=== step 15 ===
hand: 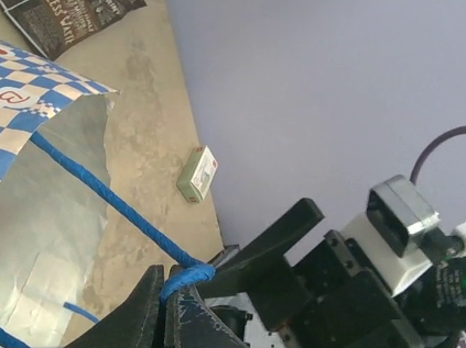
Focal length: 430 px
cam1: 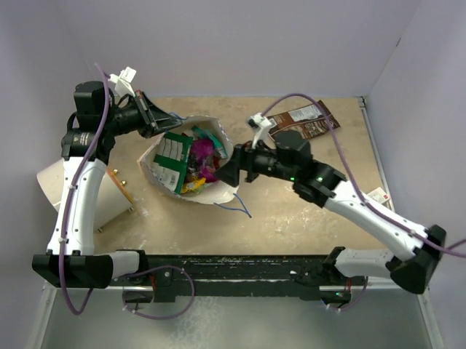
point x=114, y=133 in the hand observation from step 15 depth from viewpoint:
68 cm.
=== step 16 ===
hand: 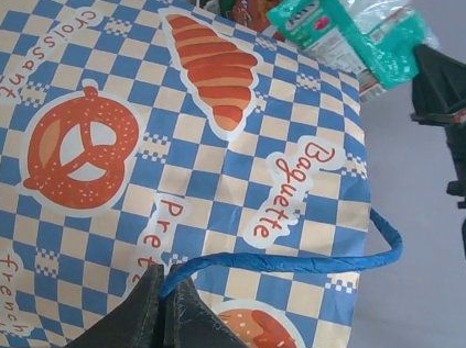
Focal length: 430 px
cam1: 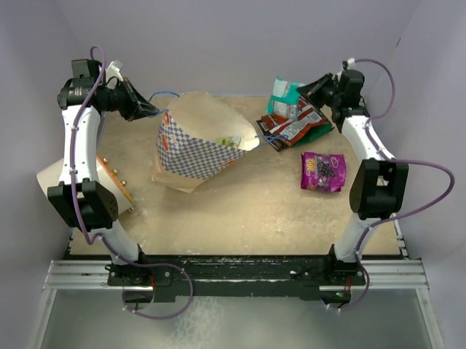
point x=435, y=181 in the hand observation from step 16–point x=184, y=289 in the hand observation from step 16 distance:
85 cm.
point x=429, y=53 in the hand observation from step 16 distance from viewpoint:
50 cm.
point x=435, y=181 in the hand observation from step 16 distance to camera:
86 cm.
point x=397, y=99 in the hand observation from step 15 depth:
79 cm.
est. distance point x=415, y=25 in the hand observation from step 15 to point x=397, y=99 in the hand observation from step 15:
12 cm.
